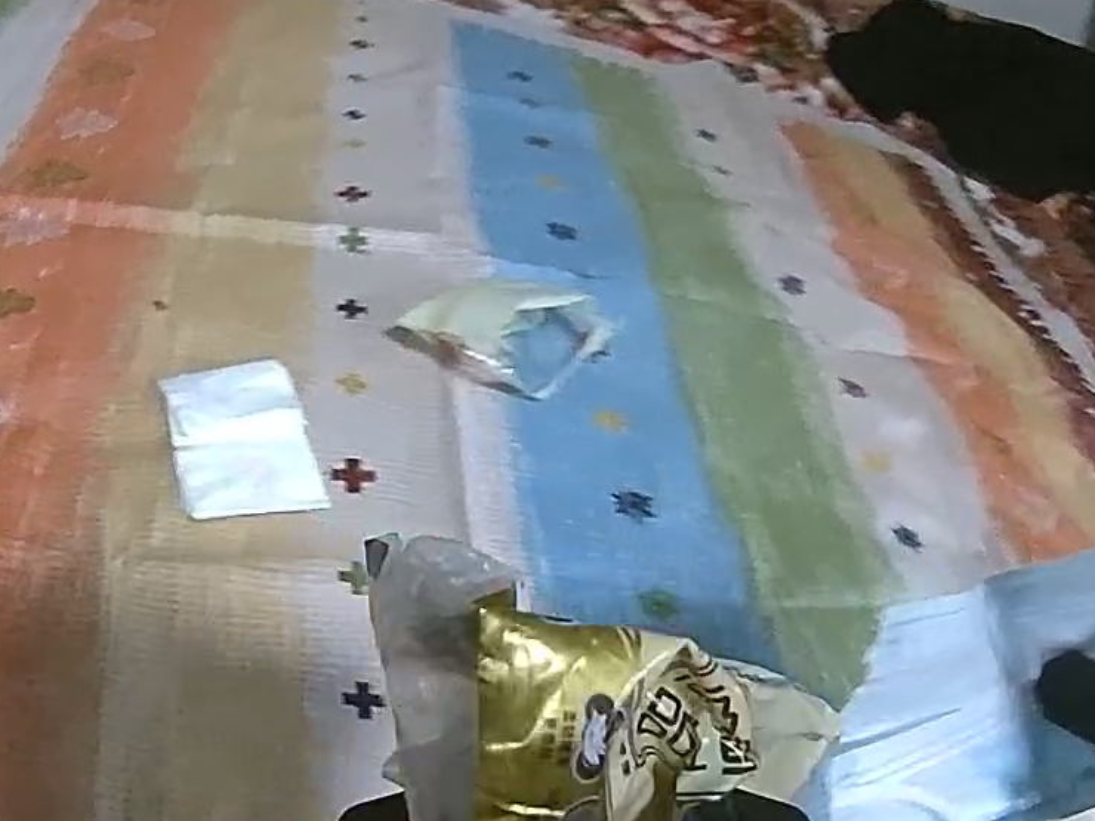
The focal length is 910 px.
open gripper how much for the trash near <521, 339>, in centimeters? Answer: Somewhere near 10.4cm.
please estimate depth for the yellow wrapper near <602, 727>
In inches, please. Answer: About 3.6in.
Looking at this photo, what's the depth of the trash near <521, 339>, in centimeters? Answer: I'd say 50.9cm.
